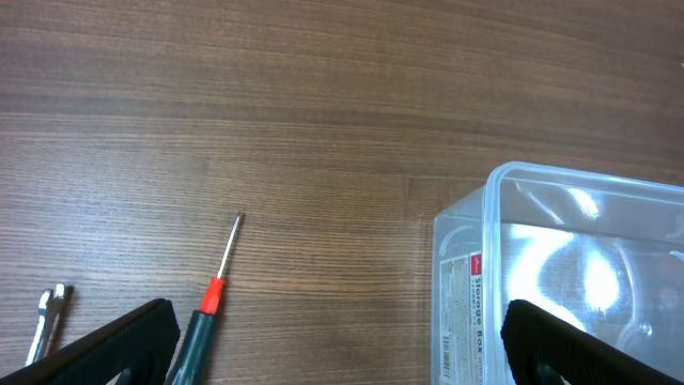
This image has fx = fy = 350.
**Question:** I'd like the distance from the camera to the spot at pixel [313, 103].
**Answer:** 30.1 centimeters.

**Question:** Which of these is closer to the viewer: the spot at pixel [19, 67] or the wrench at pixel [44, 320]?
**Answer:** The wrench at pixel [44, 320].

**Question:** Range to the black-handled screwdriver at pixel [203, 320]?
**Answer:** 22.5 centimeters.

